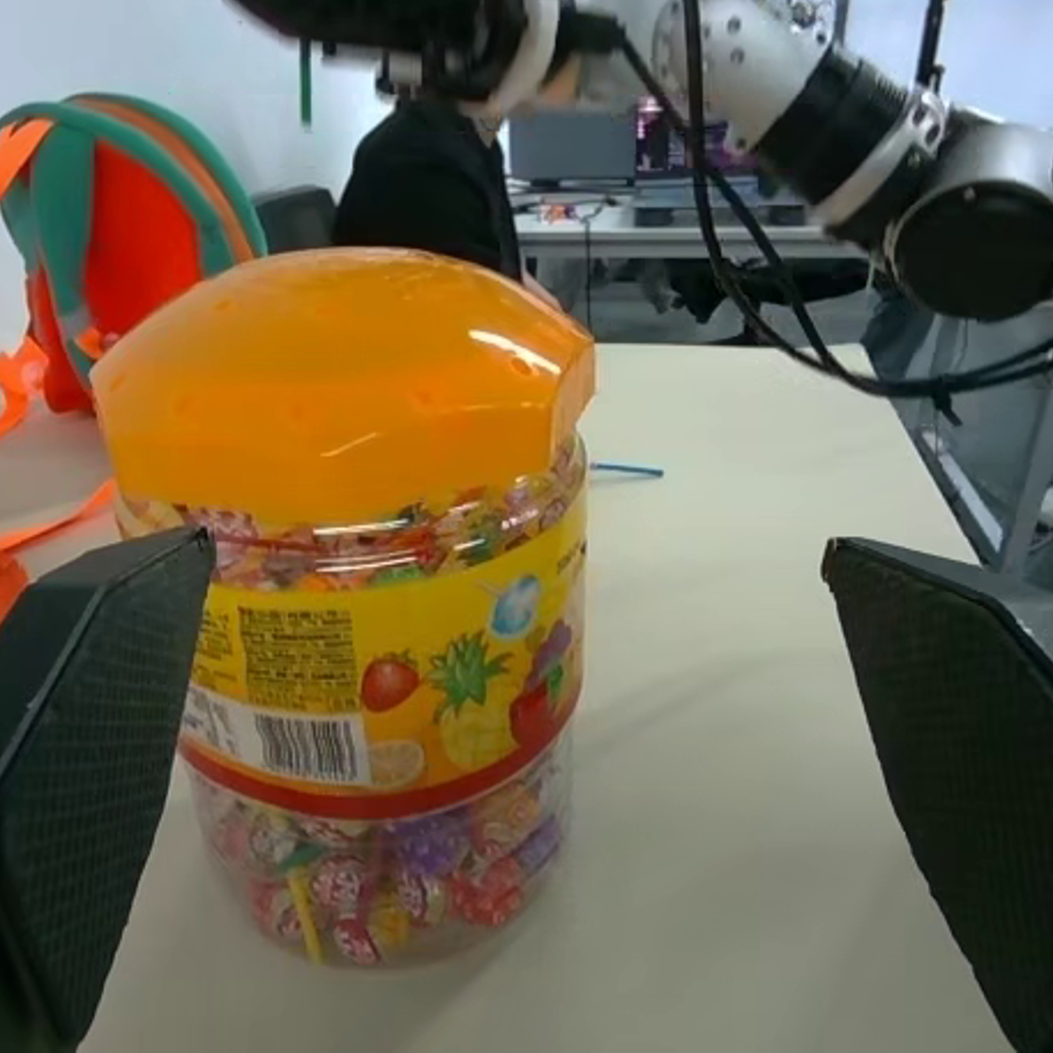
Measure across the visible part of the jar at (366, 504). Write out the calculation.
Physical size ≈ 21.2 cm
Endpoints: (320, 251), (449, 951)
Size in the image = √((449 − 320)² + (951 − 251)²) = 712 px
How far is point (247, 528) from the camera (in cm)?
20.6
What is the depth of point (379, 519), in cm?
20.3
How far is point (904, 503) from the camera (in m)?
0.531
